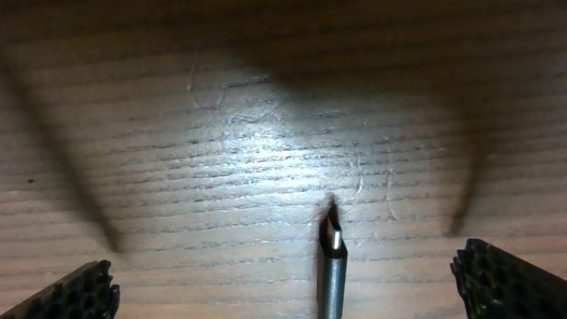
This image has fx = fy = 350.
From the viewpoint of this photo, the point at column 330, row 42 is seven centimetres away.
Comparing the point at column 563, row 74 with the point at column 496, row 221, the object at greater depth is the point at column 496, row 221.
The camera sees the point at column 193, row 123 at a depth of eight centimetres.
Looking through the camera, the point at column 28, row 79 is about seven centimetres away.
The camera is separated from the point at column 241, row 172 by nine centimetres.
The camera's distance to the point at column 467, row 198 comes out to nine centimetres.
